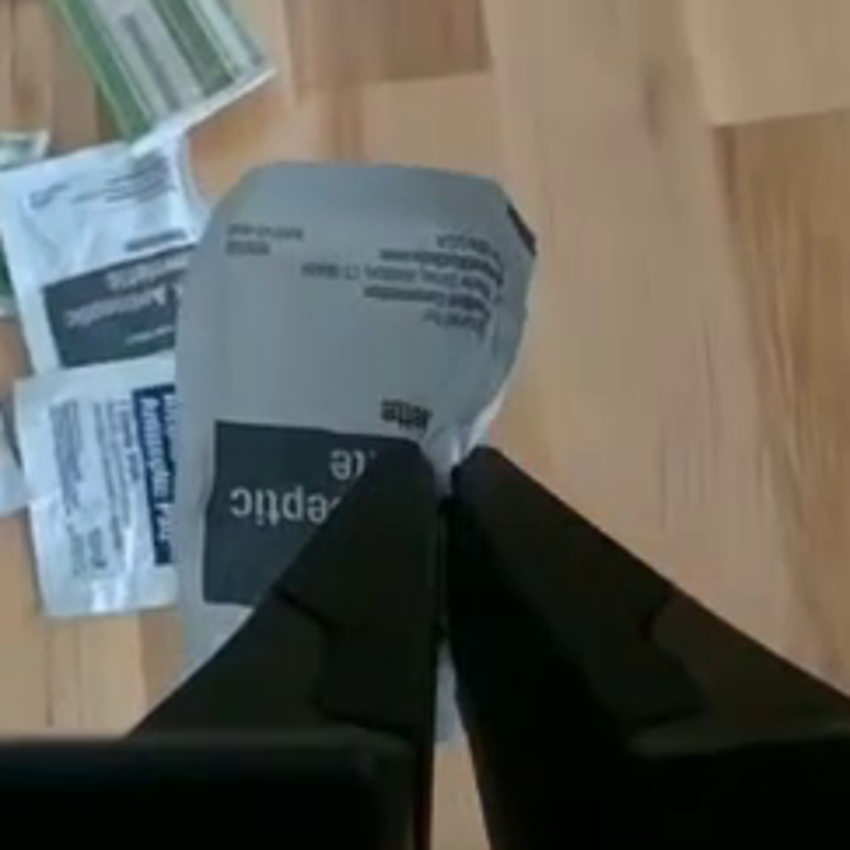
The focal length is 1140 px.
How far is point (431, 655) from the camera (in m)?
0.07
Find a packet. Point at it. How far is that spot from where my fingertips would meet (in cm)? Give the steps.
Where the fingertips would meet: at (451, 487), depth ≈ 10.9 cm
Packet: at (99, 418), depth ≈ 23.3 cm
Forward = object depth − fingertip depth = 23.3 − 10.9 = 12.4 cm
Right of the fingertips ≈ -6.0 cm
Down from the fingertips ≈ 0.7 cm
Distance = √(forward² + right² + down²) = √(12.4² + (-6.0)² + 0.7²) = 13.8 cm
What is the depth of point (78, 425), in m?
0.23
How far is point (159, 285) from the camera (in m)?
0.24
